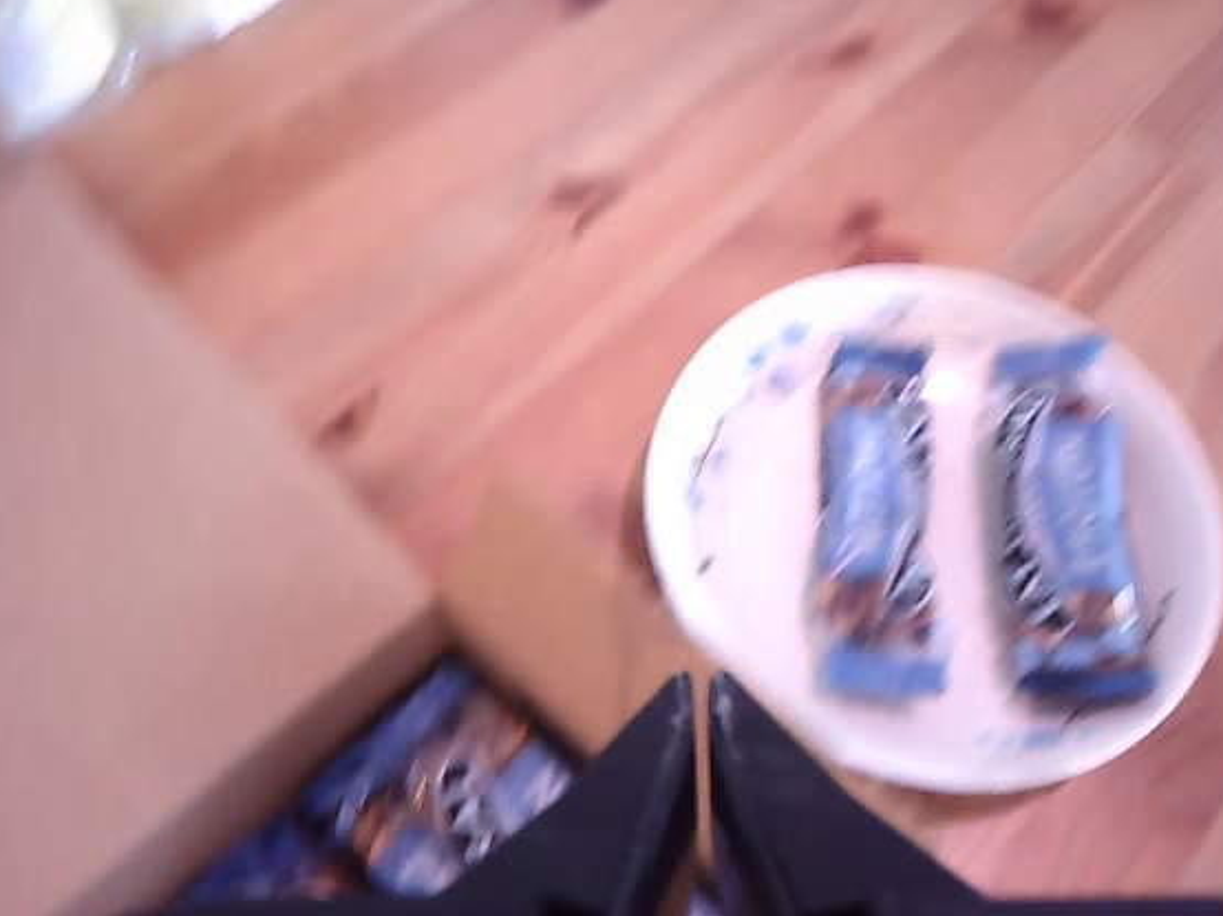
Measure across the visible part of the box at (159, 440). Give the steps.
Physical size ≈ 16.0 cm
Opposite edges: (38, 166), (308, 778)
Size in the image = √((308 − 38)² + (778 − 166)²) = 669 px
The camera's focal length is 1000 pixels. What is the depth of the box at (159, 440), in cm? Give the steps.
Depth = focal length × physical size ÷ size in the image = 1000 × 16.0 ÷ 669 = 23.9 cm
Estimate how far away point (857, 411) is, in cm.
34.9
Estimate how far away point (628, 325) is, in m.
0.394
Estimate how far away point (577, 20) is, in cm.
46.6
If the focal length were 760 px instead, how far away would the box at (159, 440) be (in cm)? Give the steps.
Depth = focal length × physical size ÷ size in the image = 760 × 16.0 ÷ 669 = 18.2 cm
